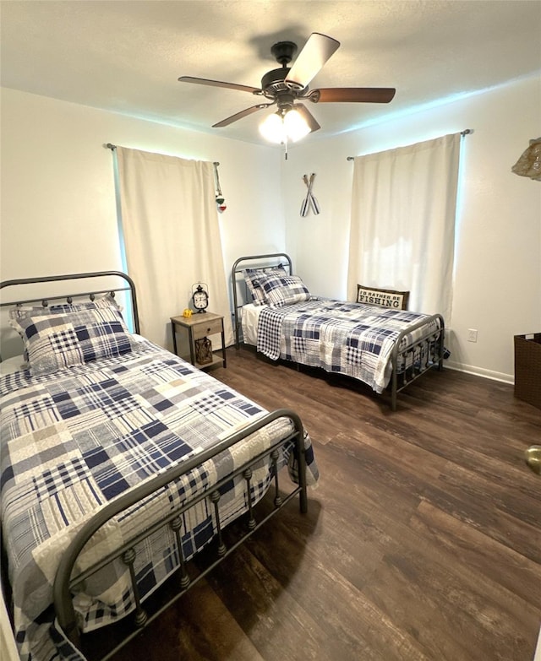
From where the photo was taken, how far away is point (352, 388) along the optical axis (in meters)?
3.02

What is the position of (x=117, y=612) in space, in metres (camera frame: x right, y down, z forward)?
(-0.50, 0.93, 1.09)

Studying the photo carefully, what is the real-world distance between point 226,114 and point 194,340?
2112mm

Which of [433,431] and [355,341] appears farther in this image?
[355,341]

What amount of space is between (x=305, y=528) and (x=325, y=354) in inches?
65.0

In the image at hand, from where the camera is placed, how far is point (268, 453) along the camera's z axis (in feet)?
4.77

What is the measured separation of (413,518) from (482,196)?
2.68 metres

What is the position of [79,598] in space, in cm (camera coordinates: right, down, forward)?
(-58, 82, 101)

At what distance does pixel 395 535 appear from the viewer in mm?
1564

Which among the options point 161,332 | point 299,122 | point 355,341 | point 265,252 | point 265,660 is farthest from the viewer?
point 265,252

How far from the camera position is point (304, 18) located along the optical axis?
1672 millimetres

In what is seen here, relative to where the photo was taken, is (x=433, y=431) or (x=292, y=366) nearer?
(x=433, y=431)

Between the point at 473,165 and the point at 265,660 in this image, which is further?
the point at 473,165

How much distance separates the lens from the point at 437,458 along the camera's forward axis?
2.07 m

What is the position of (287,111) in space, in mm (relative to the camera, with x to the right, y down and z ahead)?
(106, -1346, 2037)

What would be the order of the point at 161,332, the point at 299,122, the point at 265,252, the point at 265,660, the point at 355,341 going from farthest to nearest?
1. the point at 265,252
2. the point at 161,332
3. the point at 355,341
4. the point at 299,122
5. the point at 265,660

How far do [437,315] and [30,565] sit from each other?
10.5 ft

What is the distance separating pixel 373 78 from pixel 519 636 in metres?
3.12

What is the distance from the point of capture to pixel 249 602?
1.30 meters

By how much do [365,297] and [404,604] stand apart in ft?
9.64

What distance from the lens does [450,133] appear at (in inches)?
117

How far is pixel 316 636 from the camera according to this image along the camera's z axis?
119cm

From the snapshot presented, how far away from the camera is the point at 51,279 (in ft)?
8.66
